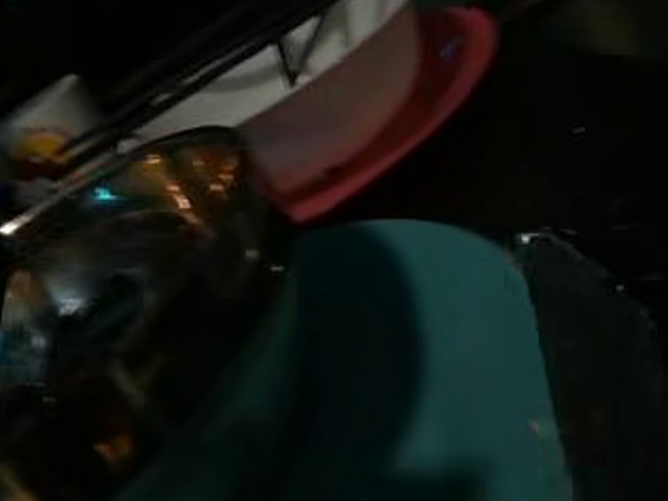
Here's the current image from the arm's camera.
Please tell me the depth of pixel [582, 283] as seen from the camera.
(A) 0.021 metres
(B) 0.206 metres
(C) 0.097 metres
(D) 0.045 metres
(C)
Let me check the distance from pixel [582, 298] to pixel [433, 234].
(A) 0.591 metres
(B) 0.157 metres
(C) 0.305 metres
(B)
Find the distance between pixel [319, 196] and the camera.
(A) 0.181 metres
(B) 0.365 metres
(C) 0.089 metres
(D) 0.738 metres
(B)
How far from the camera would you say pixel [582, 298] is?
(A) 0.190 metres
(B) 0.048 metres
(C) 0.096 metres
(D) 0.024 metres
(C)
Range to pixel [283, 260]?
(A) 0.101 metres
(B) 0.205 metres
(B)
